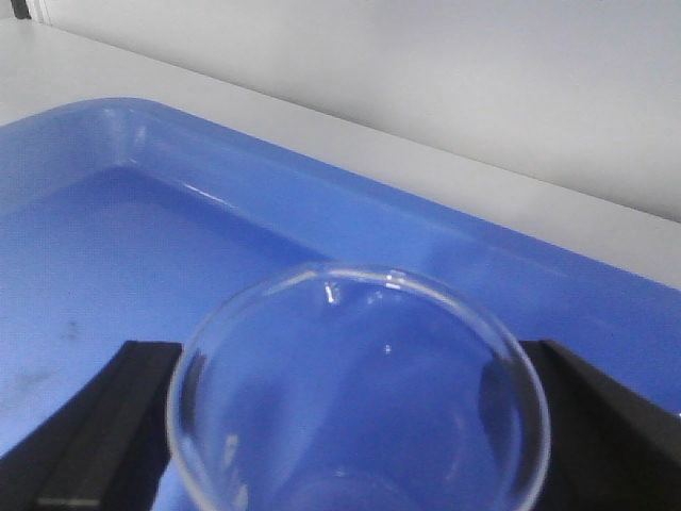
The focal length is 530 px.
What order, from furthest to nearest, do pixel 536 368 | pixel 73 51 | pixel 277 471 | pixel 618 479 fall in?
pixel 73 51, pixel 277 471, pixel 536 368, pixel 618 479

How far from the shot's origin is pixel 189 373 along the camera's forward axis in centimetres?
9.4

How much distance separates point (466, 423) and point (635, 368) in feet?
0.390

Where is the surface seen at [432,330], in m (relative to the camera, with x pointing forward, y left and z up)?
(0.106, -0.019, -0.019)

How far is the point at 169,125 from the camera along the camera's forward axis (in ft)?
0.863

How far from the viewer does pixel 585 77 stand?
28.8cm

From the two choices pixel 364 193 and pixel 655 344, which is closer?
pixel 655 344

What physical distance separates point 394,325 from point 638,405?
0.046 metres

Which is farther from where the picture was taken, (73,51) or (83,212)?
(73,51)

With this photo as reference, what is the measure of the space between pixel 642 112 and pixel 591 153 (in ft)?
0.117

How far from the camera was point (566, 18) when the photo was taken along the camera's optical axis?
27.6 cm

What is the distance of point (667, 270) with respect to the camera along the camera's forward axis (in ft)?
0.842

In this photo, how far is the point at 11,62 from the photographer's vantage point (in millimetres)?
435

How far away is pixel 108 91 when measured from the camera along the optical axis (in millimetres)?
401

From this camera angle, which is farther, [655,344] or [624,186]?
[624,186]

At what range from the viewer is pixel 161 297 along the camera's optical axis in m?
0.219

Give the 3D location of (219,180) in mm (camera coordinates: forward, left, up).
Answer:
(260, 59, 28)

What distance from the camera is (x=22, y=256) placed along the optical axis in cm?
23.5

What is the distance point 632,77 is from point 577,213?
7.5 centimetres

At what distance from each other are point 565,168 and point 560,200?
0.103ft

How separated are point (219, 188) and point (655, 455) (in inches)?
8.93

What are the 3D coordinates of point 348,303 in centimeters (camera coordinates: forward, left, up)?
(11.4, -0.2, -1.4)

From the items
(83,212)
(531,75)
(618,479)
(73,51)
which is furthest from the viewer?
(73,51)
